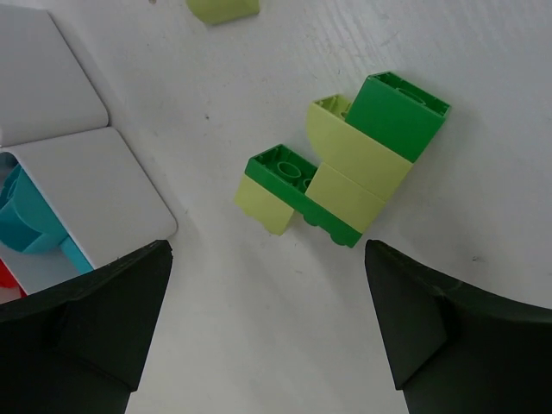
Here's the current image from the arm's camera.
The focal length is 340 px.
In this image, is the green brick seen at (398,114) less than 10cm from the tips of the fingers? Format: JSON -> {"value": true}
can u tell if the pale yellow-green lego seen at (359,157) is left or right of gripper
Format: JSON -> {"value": "right"}
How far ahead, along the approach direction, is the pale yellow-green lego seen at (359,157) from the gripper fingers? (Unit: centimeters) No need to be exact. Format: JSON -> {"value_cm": 2}
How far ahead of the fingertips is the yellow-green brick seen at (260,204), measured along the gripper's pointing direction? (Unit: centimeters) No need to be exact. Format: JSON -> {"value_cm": 3}
